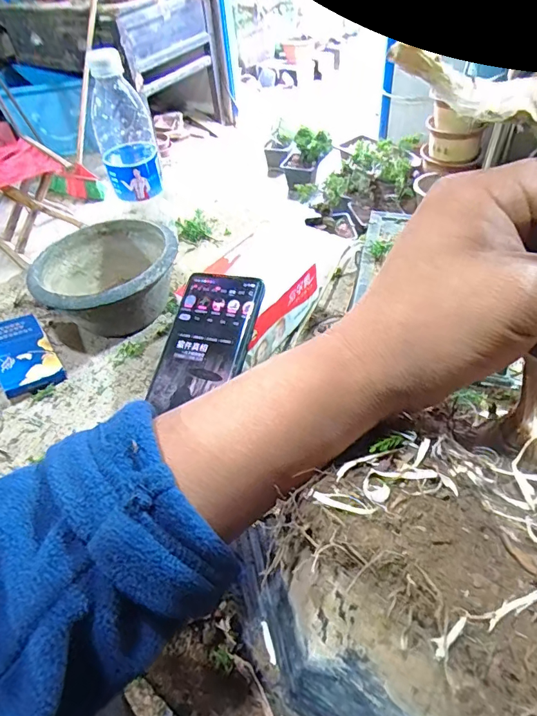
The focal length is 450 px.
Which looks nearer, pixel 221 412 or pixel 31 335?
pixel 221 412

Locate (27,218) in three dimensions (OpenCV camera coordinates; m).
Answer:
(-0.807, -0.467, 1.498)

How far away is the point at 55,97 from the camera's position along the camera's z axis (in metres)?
1.817

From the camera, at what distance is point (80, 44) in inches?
66.89

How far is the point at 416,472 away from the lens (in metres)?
0.177

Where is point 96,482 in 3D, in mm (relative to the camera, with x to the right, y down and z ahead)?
(-63, 46, 165)

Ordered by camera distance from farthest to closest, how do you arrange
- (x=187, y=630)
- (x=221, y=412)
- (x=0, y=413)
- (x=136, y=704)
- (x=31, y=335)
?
(x=136, y=704)
(x=31, y=335)
(x=0, y=413)
(x=187, y=630)
(x=221, y=412)

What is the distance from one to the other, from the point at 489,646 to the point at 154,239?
47.2cm

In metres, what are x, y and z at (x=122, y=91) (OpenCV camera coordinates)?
(-0.147, -0.267, 0.448)

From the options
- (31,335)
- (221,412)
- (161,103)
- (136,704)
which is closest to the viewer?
(221,412)

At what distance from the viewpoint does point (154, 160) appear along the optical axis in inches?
19.63

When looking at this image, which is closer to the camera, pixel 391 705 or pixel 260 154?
pixel 391 705

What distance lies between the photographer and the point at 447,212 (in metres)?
0.173

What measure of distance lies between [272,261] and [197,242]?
173 mm

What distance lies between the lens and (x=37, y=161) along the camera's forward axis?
4.715 feet

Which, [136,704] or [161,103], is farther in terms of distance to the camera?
[161,103]

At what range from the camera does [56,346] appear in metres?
0.474

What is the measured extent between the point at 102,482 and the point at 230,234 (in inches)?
19.11

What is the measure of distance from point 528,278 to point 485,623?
109 mm

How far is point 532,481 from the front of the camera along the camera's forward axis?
182 mm

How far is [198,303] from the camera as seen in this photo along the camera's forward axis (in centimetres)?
40.2

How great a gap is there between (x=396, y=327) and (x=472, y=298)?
0.092ft

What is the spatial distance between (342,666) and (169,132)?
2244 millimetres
